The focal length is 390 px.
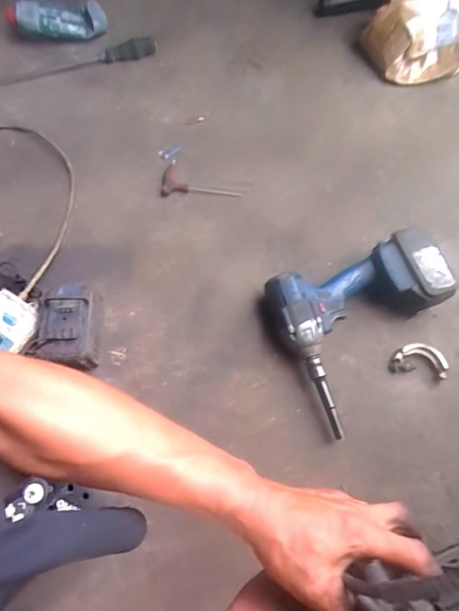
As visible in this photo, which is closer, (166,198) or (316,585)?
(316,585)

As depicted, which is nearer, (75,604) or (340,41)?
(75,604)

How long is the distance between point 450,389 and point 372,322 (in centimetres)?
14.1

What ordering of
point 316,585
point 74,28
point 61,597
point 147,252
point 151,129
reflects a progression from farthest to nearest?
point 74,28, point 151,129, point 147,252, point 61,597, point 316,585

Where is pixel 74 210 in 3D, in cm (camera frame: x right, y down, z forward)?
(-26.9, -16.4, 65.8)

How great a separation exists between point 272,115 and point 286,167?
0.333ft

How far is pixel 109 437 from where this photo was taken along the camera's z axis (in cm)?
26.7

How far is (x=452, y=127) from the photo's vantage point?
2.346 feet

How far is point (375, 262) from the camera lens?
1.879 ft

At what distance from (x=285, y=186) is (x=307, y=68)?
0.866 feet

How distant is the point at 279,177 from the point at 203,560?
0.594 meters

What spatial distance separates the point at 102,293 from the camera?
59.3 cm

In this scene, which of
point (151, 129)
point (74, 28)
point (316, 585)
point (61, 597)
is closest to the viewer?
point (316, 585)

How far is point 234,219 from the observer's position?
647mm

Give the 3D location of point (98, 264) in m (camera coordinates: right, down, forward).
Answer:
(-0.215, -0.068, 0.622)

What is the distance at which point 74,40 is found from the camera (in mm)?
795

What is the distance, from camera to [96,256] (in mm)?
627

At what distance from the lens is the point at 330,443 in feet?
1.726

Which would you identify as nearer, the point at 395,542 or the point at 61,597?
the point at 395,542

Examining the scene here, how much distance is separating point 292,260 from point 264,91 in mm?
348

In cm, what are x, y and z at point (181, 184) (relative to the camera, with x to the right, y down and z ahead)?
(-8.5, -21.2, 67.5)

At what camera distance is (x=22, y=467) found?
259mm

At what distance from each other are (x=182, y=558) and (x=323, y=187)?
1.985 ft
